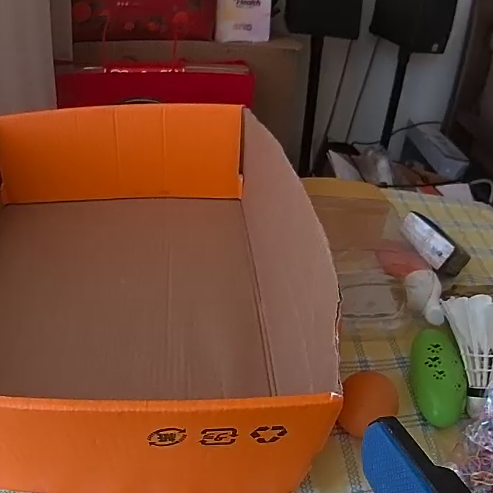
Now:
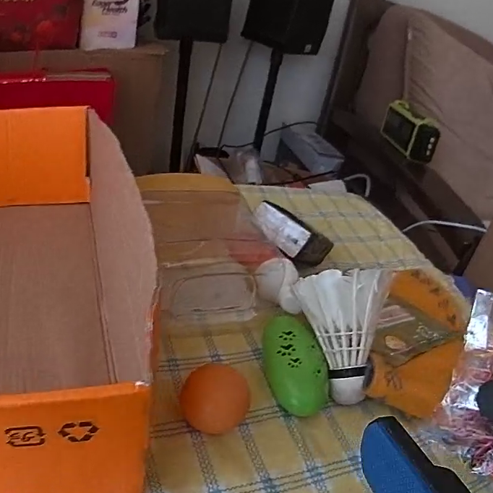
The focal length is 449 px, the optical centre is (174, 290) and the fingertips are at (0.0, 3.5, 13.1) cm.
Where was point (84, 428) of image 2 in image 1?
[275, 431]
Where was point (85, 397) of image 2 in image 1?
[285, 404]
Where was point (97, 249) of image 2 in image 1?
[252, 248]
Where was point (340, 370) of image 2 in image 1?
[479, 389]
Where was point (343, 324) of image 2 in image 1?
[487, 347]
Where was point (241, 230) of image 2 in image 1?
[388, 240]
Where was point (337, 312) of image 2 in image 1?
[482, 336]
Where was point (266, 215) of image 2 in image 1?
[414, 226]
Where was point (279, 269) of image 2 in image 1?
[428, 282]
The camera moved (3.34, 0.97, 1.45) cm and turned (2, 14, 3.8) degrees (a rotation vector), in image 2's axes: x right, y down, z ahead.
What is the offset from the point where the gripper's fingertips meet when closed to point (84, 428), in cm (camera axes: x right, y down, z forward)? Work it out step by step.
Same point in image 1: (275, 431)
Lens distortion: too large to triangulate
Estimated depth: about 14.9 cm
Right of the camera: about -3.1 cm
Down from the camera: about 4.8 cm
From the fingertips = (right, down, depth) - fingertips = (-3.1, 4.8, 14.9) - (0.0, 3.5, 13.1) = (-3.1, 1.3, 1.8) cm
Would the fingertips close on that exact spot? no
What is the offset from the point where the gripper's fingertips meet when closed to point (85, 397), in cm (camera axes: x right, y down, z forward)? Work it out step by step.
Same point in image 1: (285, 404)
Lens distortion: too large to triangulate
Estimated depth: about 13.8 cm
Right of the camera = (x - centre x) * depth / focal length = (85 - 174) * 13.8 / 449 = -2.7 cm
Down from the camera = (y - centre y) * depth / focal length = (397 - 290) * 13.8 / 449 = 3.3 cm
From the fingertips = (right, down, depth) - fingertips = (-2.7, 3.3, 13.8) - (0.0, 3.5, 13.1) = (-2.7, -0.2, 0.7) cm
Would the fingertips close on that exact spot? maybe
